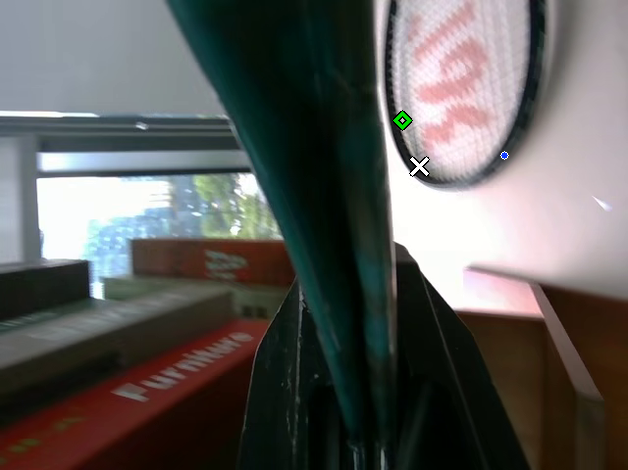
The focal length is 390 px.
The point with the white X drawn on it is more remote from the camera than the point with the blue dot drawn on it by thirteen centimetres.
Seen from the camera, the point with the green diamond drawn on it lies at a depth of fifty-two centimetres.
